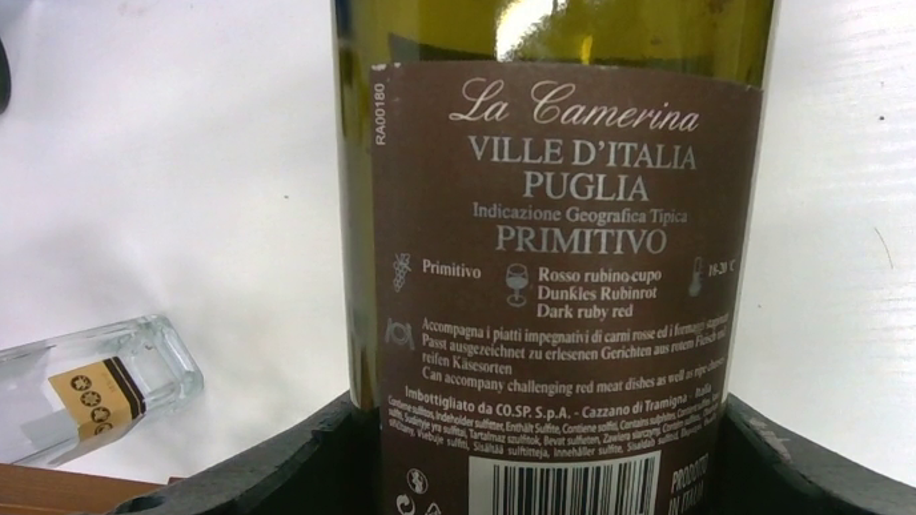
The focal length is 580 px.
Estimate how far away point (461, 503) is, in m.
0.085
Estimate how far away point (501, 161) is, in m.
0.071
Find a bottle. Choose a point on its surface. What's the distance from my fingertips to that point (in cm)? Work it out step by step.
Where the fingertips would meet: pixel (537, 387), depth ≈ 14.9 cm
Bottle: pixel (71, 387), depth ≈ 31.8 cm
Forward = object depth - fingertip depth = 31.8 - 14.9 = 16.9 cm
Right of the fingertips ≈ -26.2 cm
Down from the fingertips ≈ 2.2 cm
Total distance = √(forward² + right² + down²) = √(16.9² + (-26.2)² + 2.2²) = 31.3 cm
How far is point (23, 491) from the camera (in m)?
0.238
